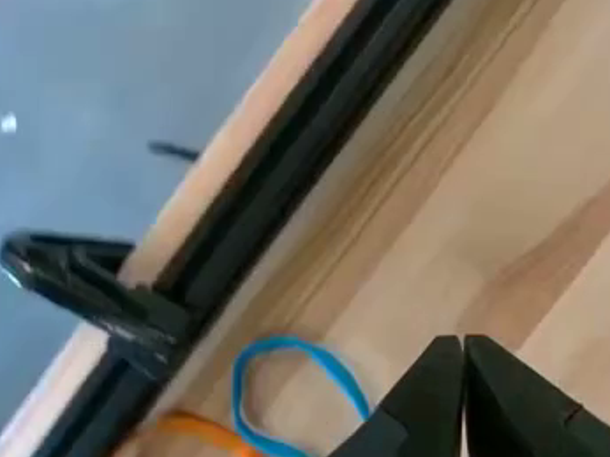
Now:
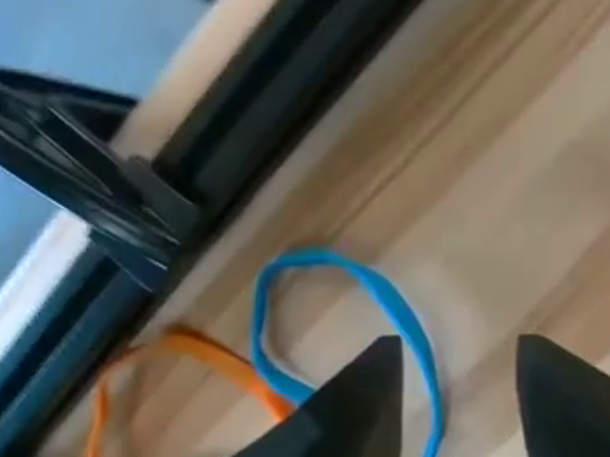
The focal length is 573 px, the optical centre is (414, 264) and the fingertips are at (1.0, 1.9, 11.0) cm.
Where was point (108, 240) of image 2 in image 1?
[122, 344]
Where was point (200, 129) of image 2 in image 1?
[186, 259]
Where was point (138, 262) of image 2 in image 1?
[146, 357]
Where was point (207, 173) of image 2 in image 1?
[193, 289]
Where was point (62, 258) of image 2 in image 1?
[86, 362]
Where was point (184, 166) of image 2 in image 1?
[177, 286]
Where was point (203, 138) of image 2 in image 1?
[189, 265]
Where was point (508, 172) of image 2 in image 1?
[407, 263]
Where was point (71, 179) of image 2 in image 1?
[94, 303]
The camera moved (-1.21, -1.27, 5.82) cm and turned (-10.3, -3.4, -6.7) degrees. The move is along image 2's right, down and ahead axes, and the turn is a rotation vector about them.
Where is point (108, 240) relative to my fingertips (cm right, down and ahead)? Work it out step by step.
Same point in image 1: (122, 344)
Lens distortion: small
Corrected for the turn = (122, 344) rotated by (10.3, 3.4, 6.7) degrees = (163, 208)
Shift in x = 163 - 108 = 55 px
Pixels from centre = 163 - 414 = -251 px
Depth = (focal length × move right - pixels from centre × move ahead) / shift = (573 × (-1.21) - (-251) × 5.82) / 55 = (-693.33 - (-1460.82)) / 55 = 767.49 / 55 = 14.0 cm
Right of the camera = (x - centre x) × depth / focal length = (108 - 414) × 14.0 / 573 = -7.5 cm
Down from the camera = (y - centre y) × depth / focal length = (240 - 264) × 14.0 / 573 = -0.6 cm
Offset = (right, down, depth) - fingertips = (-7.5, -0.6, 14.0) - (1.0, 1.9, 11.0) = (-8.5, -2.5, 3.0) cm
Between the fingers? no
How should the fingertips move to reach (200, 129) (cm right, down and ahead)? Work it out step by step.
Same point in image 1: (186, 259)
Lens distortion: small
Corrected for the turn = (186, 259) rotated by (10.3, 3.4, 6.7) degrees = (228, 131)
Shift in x = 228 - 200 = 28 px
Pixels from centre = 228 - 414 = -186 px
Depth = (focal length × move right - pixels from centre × move ahead) / shift = (573 × (-1.21) - (-186) × 5.82) / 28 = (-693.33 - (-1082.52)) / 28 = 389.19 / 28 = 13.9 cm
Right of the camera = (x - centre x) × depth / focal length = (200 - 414) × 13.9 / 573 = -5.2 cm
Down from the camera = (y - centre y) × depth / focal length = (129 - 264) × 13.9 / 573 = -3.3 cm
Offset = (right, down, depth) - fingertips = (-5.2, -3.3, 13.9) - (1.0, 1.9, 11.0) = (-6.2, -5.2, 2.9) cm
Between the fingers? no
